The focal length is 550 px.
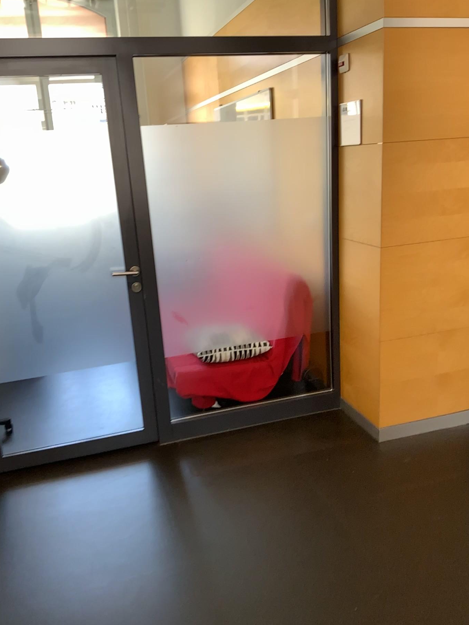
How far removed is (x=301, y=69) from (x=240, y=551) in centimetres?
264

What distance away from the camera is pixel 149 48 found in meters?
2.65

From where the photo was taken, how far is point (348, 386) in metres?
3.29

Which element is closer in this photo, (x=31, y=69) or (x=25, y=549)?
(x=25, y=549)

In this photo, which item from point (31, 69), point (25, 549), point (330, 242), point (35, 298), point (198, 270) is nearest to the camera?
point (25, 549)

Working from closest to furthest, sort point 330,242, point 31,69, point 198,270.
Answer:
point 31,69
point 198,270
point 330,242

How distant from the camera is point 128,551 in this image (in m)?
2.29

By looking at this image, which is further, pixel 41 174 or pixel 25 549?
pixel 41 174

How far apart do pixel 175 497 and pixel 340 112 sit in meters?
2.11

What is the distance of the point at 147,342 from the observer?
118 inches

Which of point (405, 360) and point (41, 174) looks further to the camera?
point (405, 360)

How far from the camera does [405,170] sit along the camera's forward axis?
105 inches

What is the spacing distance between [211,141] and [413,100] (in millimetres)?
1007

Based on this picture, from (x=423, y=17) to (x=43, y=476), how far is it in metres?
2.94

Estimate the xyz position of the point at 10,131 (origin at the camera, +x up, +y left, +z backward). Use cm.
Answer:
(86, 106, -258)

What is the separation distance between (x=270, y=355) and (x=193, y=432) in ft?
2.12

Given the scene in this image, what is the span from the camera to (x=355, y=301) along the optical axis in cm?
307

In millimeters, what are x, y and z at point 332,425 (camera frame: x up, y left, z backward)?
(-670, -585, -3267)

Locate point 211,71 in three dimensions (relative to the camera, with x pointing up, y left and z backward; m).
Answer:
(2.03, 0.19, -4.60)

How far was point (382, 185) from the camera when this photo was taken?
266 cm

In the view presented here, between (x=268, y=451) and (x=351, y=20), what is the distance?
2.23m

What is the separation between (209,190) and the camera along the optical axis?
290cm

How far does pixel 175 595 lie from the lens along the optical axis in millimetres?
2052
